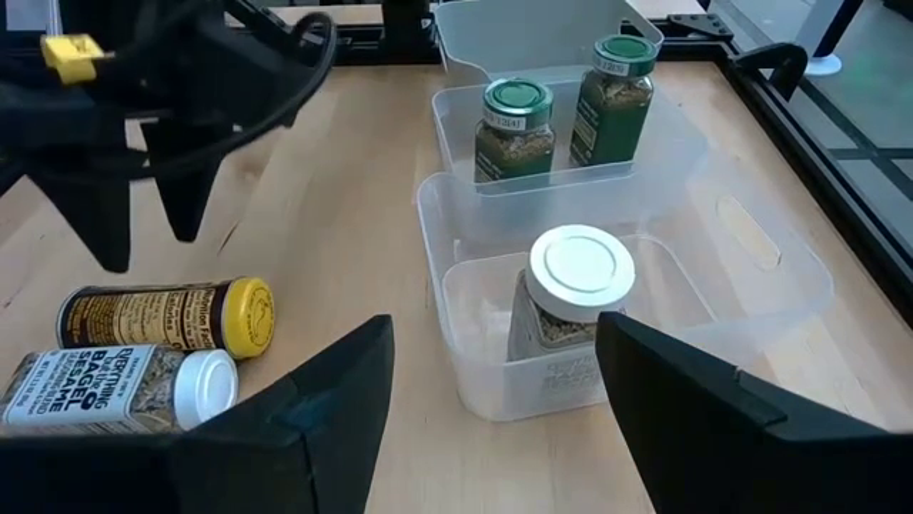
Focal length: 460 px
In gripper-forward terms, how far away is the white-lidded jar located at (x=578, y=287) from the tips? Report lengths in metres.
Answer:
0.083 m
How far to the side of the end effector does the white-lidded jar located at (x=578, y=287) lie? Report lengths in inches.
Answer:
1.6 in to the right
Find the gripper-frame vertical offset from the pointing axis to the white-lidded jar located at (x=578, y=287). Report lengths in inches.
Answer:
1.0 in down
